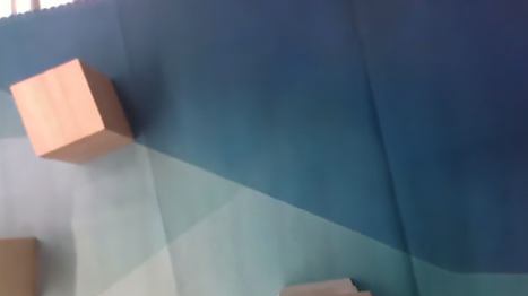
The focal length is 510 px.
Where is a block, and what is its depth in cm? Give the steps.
Location: (67, 99)
Edges: (53, 68), (90, 158)
Apparent size = √((90 − 53)² + (158 − 68)²) = 97 px
Actual size ≈ 7.8 cm
Depth = focal length × actual size ÷ apparent size = 510 × 7.8 ÷ 97 = 41.0 cm
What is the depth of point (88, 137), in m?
0.40
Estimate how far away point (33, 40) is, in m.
0.46
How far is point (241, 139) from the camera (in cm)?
45.6
